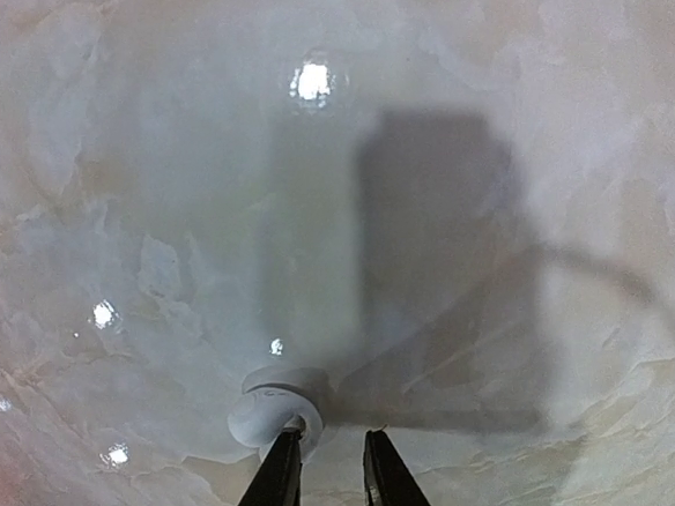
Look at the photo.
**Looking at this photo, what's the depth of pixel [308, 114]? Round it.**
0.08 m.

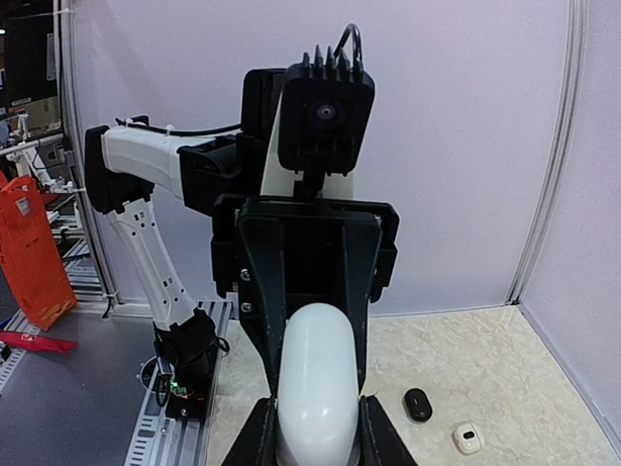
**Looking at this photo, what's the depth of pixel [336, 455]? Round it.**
0.07 m.

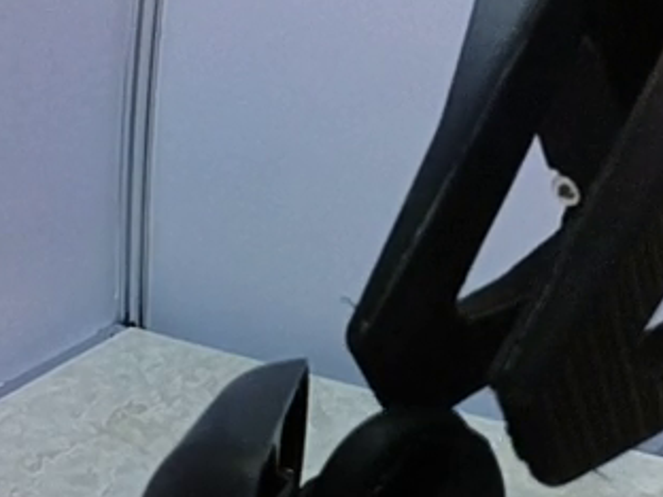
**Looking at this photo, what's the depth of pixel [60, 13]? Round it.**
0.75 m.

